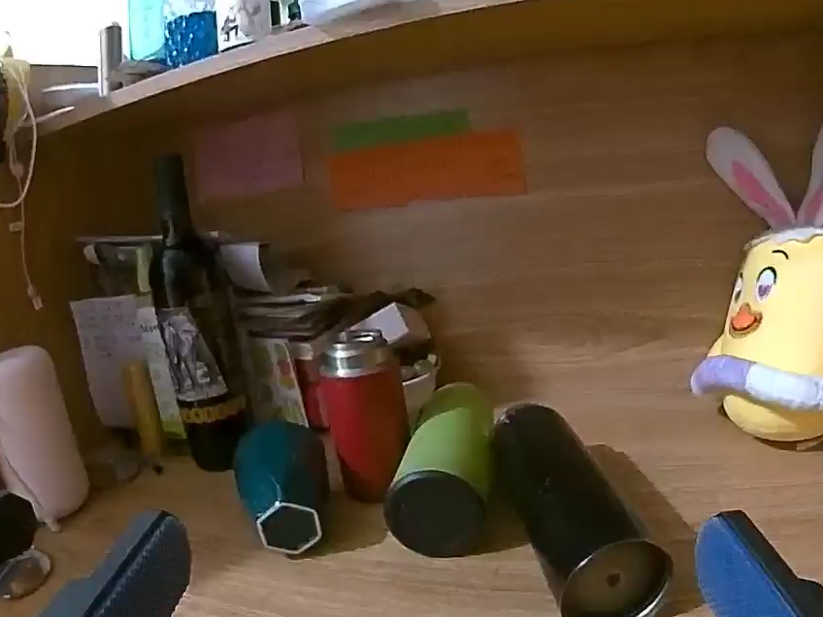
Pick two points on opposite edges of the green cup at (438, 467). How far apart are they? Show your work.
Physical size ≈ 5.9 cm
Edges: (401, 462), (490, 476)
Apparent size = sqrt((490 - 401)^2 + (476 - 462)^2) = 90 px
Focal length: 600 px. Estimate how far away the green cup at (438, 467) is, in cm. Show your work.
Depth = focal length * physical size / apparent size = 600 * 5.9 / 90 = 39.3 cm
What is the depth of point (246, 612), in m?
0.339
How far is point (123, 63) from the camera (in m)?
0.450
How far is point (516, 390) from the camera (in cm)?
62.7
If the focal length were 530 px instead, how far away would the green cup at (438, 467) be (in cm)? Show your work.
Depth = focal length * physical size / apparent size = 530 * 5.9 / 90 = 34.7 cm
